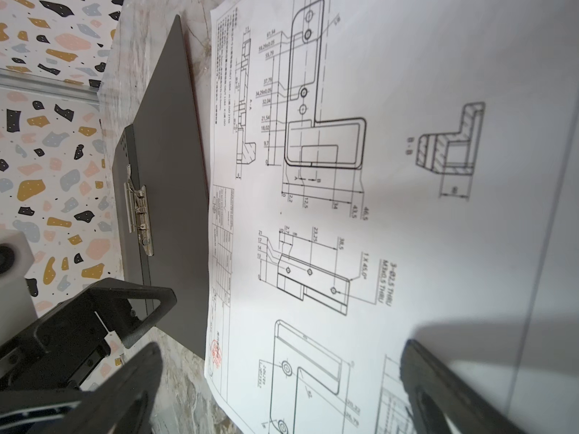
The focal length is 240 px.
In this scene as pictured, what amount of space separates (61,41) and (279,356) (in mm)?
717

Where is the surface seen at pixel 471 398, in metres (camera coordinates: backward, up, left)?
(-0.067, -0.046, -0.049)

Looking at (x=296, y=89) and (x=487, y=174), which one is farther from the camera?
(x=296, y=89)

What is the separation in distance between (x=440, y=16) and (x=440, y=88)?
0.02 meters

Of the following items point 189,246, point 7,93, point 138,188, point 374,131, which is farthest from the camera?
point 7,93

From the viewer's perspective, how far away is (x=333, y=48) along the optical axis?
109mm

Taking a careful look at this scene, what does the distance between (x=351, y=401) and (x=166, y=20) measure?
349 mm

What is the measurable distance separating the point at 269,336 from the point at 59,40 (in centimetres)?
70.6

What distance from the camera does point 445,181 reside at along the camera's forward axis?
83 millimetres

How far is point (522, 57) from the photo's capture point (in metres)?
0.07

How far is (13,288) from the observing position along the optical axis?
6.59 inches

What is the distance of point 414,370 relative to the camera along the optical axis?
0.285 feet

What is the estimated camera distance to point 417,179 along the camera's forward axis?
0.294 ft

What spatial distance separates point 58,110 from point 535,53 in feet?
3.03

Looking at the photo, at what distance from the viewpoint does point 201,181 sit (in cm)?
21.3

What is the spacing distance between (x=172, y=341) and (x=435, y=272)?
34.8 cm

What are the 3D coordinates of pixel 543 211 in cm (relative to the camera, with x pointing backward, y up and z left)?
(-6.7, 0.2, -6.9)

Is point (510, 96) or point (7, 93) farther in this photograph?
point (7, 93)

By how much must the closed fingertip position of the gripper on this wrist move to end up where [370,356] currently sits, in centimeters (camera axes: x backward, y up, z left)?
(-1.5, -0.9, -4.0)

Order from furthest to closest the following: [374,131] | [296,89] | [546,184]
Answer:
[296,89] → [374,131] → [546,184]

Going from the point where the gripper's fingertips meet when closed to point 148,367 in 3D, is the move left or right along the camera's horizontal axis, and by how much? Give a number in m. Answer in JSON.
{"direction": "left", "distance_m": 0.045}

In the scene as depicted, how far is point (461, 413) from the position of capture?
0.216 ft

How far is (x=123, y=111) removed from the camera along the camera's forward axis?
44.0 cm

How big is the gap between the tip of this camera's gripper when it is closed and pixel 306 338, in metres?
0.05

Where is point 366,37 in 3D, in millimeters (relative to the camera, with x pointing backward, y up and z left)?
(-98, 68, -31)

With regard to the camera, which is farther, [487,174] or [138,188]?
[138,188]

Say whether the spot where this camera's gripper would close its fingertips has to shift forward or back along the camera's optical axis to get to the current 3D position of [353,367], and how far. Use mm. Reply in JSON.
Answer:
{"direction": "forward", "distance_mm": 22}
